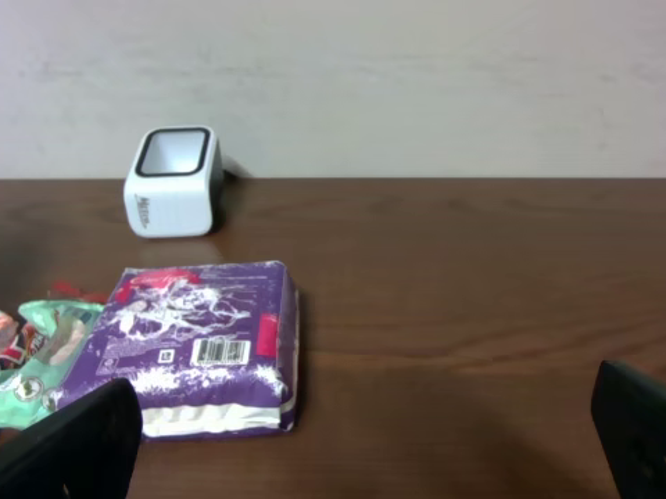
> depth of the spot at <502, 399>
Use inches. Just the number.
11.3
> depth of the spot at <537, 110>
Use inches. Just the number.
21.4
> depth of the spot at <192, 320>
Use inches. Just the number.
11.0
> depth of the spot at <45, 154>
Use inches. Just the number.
25.0
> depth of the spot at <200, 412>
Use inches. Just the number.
10.0
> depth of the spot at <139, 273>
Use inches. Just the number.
13.1
